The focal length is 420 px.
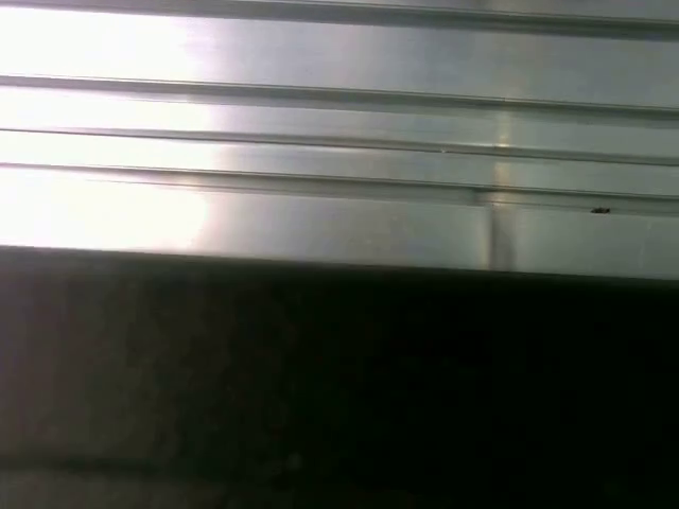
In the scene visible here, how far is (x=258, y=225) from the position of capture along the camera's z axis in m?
0.193

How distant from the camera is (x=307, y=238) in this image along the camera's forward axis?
0.630 ft

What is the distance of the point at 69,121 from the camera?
7.61 inches

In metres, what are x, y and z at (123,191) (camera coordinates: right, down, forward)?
(-0.099, -0.031, 0.195)

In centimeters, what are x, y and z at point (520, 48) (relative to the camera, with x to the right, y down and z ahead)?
(8.3, -9.5, 18.8)

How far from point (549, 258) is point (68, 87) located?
234 millimetres

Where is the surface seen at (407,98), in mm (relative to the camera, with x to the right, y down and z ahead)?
(32, -73, 191)

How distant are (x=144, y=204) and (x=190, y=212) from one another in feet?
0.072

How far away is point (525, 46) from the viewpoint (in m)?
0.188

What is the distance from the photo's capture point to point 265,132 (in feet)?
0.633

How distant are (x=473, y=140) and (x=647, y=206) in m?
0.086

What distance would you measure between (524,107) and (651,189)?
0.069 metres

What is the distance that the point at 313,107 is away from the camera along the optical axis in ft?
0.631

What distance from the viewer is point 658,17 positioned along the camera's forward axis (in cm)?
18.6

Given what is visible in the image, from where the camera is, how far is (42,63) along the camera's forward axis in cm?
19.2

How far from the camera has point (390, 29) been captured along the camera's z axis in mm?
189

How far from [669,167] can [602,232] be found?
0.145 ft

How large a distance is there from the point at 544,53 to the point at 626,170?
0.065 metres
